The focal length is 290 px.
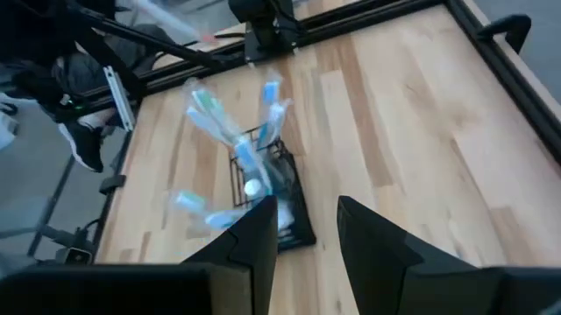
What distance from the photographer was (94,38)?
23.38 inches

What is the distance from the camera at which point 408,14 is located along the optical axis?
58.6cm

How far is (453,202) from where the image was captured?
1.217ft

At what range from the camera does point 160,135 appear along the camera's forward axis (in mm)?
633

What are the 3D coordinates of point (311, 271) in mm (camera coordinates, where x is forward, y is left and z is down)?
(381, -42, 152)

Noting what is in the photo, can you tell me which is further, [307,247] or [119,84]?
[119,84]

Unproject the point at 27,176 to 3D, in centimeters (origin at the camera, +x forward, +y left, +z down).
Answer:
(213.1, 191.2, 13.5)

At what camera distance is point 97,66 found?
4.189 ft

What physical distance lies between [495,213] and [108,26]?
2.429 ft

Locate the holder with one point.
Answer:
(262,197)

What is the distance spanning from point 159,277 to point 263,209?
0.185 ft

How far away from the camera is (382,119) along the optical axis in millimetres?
472

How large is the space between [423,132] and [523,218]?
0.165m

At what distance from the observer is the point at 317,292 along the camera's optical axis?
0.365 meters

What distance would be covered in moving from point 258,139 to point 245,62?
13.43 inches

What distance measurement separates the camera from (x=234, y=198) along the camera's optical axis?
483mm

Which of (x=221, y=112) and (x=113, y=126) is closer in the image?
(x=221, y=112)

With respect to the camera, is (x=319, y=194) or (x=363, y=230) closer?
(x=363, y=230)
